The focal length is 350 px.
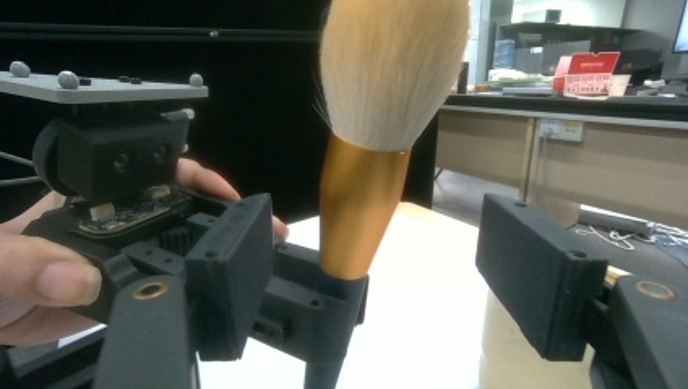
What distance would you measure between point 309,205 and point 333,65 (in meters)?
1.477

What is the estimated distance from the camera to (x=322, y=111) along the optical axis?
4.801ft

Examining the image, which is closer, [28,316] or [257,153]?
[28,316]

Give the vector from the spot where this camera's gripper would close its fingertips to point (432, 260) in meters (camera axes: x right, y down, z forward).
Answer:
(0.114, 0.080, 0.372)

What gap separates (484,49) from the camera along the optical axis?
3.554 metres

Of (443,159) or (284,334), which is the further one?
(443,159)

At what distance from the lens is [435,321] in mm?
367

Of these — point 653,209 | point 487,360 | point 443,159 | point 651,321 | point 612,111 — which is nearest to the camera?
point 651,321

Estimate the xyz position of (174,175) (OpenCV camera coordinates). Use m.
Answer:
(-0.082, -0.010, 0.171)

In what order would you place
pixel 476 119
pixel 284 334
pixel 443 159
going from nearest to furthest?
pixel 284 334 → pixel 476 119 → pixel 443 159

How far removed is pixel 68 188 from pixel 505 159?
171.0 centimetres

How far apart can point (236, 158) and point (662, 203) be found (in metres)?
1.528

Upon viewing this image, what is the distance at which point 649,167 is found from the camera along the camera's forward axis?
3.987 ft

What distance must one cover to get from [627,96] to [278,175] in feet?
4.478

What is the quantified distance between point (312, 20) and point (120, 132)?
54.08 inches

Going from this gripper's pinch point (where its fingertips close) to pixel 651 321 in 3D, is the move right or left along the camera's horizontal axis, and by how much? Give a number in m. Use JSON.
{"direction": "right", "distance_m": 0.039}

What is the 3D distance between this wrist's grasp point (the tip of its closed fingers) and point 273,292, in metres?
0.041

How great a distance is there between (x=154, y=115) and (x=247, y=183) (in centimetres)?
124.7

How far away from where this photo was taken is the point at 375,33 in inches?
2.93

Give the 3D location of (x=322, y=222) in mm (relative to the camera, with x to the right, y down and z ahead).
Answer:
(-6, 8, 111)

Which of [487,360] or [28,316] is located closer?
[28,316]

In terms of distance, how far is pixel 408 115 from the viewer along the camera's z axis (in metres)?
0.084

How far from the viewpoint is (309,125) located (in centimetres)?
144.5

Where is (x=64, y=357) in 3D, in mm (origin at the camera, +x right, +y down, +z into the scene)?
(-267, 155, 335)

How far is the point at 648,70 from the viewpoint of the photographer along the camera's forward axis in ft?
10.942

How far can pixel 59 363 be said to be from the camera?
32.9 cm

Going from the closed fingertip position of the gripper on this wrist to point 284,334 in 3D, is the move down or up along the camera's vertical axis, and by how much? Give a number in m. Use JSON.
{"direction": "down", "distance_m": 0.038}
